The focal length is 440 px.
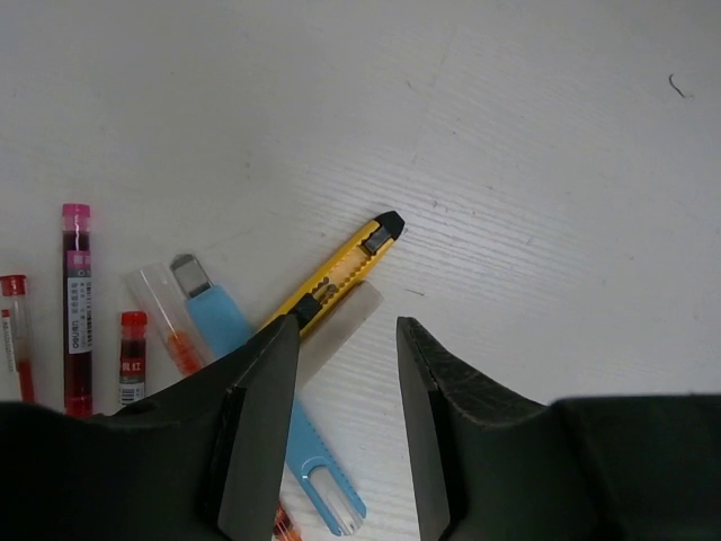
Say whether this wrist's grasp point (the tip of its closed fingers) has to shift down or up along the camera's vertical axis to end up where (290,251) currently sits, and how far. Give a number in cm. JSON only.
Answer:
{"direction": "up", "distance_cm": 2.7}

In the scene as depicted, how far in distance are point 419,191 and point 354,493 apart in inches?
5.68

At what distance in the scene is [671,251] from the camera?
24.9 cm

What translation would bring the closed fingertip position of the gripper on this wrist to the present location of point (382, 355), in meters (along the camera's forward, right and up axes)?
(0.061, 0.015, -0.021)

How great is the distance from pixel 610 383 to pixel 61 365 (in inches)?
10.53

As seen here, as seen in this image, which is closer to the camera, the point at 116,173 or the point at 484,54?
the point at 116,173

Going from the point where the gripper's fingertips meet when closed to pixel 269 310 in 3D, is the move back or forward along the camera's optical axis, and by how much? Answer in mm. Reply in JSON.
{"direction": "forward", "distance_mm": 48}

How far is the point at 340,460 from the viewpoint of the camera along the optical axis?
206 mm

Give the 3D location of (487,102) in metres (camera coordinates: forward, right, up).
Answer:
(0.221, 0.062, 0.088)

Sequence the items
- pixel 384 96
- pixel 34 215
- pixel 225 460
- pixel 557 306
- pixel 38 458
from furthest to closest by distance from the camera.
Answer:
pixel 557 306 > pixel 384 96 > pixel 34 215 > pixel 225 460 > pixel 38 458

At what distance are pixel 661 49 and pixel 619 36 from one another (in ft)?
0.096

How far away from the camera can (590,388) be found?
238 mm

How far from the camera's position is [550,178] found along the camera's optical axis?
0.756ft

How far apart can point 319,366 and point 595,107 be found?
0.200 meters

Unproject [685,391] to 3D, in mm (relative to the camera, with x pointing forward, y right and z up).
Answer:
(253, 187, -67)

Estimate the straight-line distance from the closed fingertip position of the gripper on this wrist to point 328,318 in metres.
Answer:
0.041

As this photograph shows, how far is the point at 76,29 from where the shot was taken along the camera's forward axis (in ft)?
0.584

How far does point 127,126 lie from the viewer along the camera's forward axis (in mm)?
183

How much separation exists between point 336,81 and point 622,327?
0.200m

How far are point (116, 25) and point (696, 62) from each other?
1.000 feet

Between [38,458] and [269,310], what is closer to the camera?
[38,458]

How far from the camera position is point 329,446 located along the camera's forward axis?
20.5 centimetres

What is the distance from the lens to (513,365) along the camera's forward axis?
227mm

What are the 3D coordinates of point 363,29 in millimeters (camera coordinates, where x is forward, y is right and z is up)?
(206, 0, 116)

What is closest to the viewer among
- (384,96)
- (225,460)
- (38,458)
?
(38,458)

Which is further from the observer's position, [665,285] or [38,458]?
[665,285]

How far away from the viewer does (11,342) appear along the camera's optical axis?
17.2 centimetres
